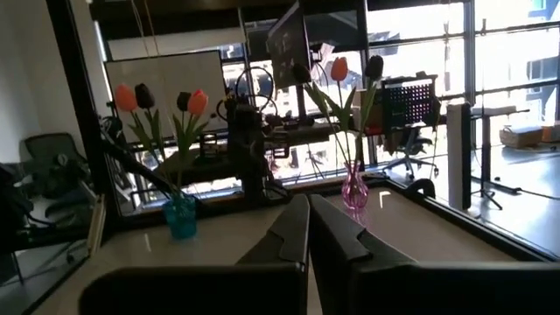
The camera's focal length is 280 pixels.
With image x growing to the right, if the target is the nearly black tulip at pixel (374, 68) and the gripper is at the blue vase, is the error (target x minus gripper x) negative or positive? Positive.
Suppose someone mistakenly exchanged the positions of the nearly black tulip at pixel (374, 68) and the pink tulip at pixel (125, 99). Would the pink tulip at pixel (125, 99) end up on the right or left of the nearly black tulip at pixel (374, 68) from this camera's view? Right.
